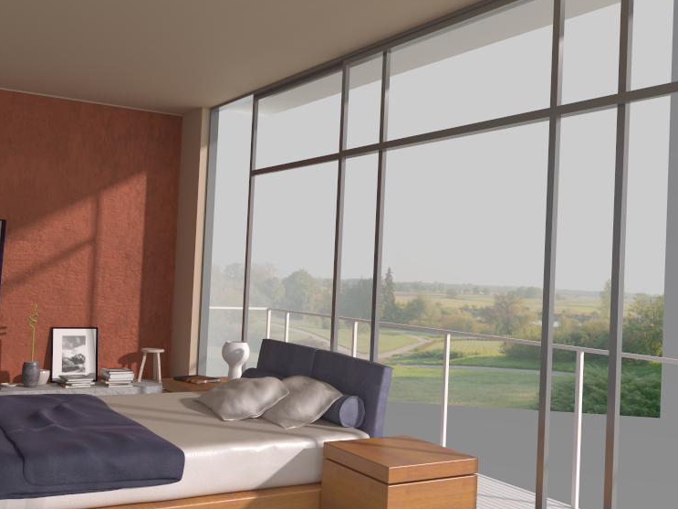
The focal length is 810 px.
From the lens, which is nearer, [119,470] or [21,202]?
[119,470]

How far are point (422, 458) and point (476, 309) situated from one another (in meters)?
20.9

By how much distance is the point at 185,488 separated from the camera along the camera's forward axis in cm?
410

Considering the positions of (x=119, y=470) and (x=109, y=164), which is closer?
(x=119, y=470)

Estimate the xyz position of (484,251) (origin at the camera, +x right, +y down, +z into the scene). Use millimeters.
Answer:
(4448, -84, 24680)

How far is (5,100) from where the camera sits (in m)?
8.04

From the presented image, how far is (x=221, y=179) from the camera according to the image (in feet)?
85.3

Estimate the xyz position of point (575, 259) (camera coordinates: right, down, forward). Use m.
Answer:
(7.14, 0.14, 24.27)

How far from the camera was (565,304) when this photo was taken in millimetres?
24276

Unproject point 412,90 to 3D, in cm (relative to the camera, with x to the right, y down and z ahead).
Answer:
(228, -510, 2517)

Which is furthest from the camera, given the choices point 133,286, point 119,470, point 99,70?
point 133,286

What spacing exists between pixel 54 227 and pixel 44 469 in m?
4.97

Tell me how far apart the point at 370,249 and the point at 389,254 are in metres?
0.59

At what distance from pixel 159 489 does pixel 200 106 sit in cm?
521

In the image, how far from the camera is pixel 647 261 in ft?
78.6

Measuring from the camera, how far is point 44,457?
3751 mm

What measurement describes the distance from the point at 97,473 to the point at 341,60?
12.1 feet

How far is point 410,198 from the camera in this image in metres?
25.1

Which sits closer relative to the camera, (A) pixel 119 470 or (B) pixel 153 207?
(A) pixel 119 470

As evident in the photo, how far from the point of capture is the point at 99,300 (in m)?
8.51

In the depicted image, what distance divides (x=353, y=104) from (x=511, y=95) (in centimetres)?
489

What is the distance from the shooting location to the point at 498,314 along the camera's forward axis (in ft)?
80.6

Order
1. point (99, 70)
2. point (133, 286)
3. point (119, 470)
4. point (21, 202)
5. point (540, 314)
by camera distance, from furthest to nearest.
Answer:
point (540, 314)
point (133, 286)
point (21, 202)
point (99, 70)
point (119, 470)
